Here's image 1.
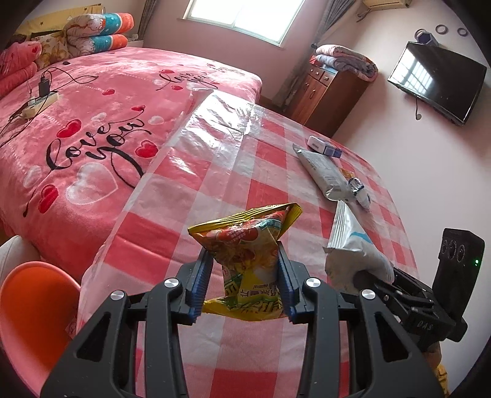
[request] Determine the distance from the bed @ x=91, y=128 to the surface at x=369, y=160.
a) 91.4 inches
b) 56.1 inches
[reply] b
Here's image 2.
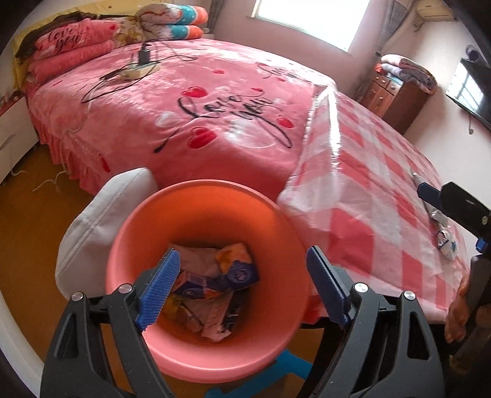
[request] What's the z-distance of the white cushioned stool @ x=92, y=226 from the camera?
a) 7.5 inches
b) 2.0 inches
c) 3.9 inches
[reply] a
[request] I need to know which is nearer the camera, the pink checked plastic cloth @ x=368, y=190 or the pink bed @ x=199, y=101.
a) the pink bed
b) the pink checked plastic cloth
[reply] b
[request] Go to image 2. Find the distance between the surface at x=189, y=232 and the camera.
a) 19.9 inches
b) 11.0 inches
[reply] b
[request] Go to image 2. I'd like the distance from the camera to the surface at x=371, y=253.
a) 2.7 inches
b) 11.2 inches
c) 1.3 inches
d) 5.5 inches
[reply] d
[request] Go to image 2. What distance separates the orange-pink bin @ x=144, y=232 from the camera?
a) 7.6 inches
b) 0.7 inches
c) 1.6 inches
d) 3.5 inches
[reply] a
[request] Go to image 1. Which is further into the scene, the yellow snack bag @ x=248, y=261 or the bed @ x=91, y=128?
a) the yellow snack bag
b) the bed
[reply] b
